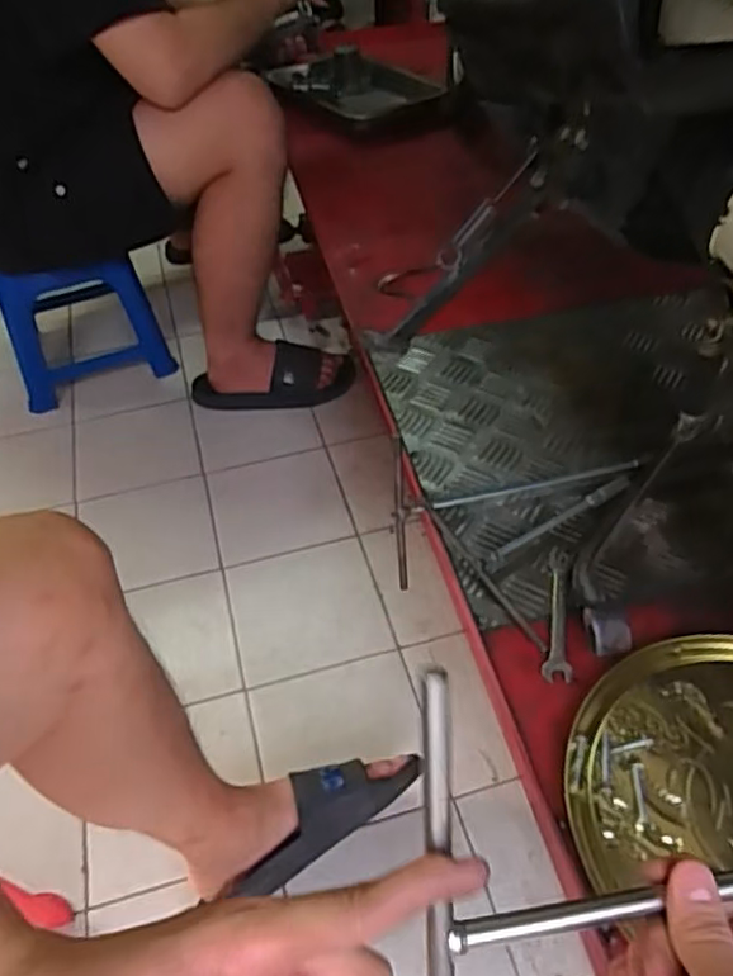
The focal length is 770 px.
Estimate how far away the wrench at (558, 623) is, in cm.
62.3
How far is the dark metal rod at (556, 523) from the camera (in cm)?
68.1
